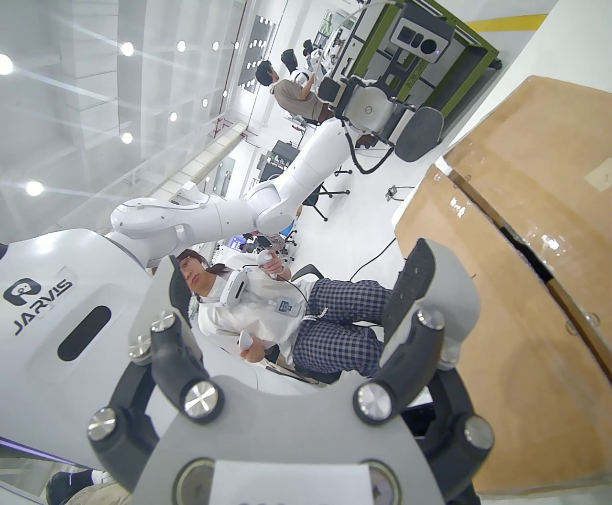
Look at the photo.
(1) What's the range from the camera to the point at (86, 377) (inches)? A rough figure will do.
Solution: 9 in
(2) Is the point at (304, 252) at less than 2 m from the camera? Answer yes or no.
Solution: no
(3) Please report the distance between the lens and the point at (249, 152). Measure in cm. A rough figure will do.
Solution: 515 cm
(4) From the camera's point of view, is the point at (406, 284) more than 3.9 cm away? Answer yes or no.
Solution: yes
